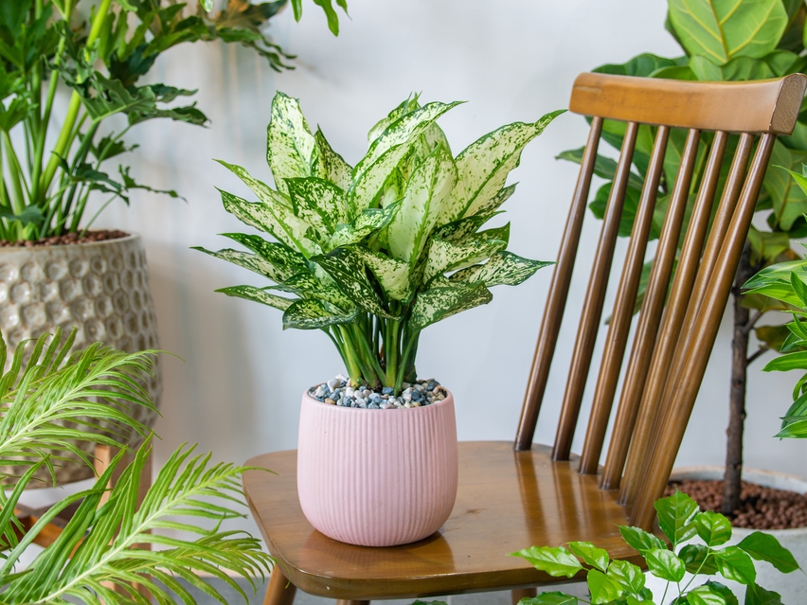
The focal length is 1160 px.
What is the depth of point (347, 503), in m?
1.14
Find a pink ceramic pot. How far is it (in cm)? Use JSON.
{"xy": [378, 471], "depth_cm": 113.1}
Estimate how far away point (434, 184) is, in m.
1.10
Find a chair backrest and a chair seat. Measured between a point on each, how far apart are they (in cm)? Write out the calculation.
Chair backrest: pixel (693, 278), depth ≈ 128.5 cm
Chair seat: pixel (465, 538), depth ≈ 119.1 cm
Difference in the image plane ≈ 37.3 cm
Depth difference = 128.5 − 119.1 = 9.4 cm
Straight-line distance = √(difference in the image plane² + depth difference²) = √(37.3² + 9.4²) = 38.5 cm
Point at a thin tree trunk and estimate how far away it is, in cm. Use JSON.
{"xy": [738, 386], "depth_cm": 164.3}
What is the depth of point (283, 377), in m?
1.94
